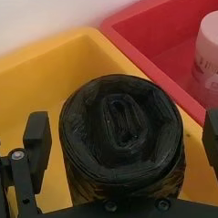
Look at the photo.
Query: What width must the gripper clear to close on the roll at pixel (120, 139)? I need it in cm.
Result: Just about 4.1 cm.
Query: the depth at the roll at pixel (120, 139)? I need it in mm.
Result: It's 118 mm away.
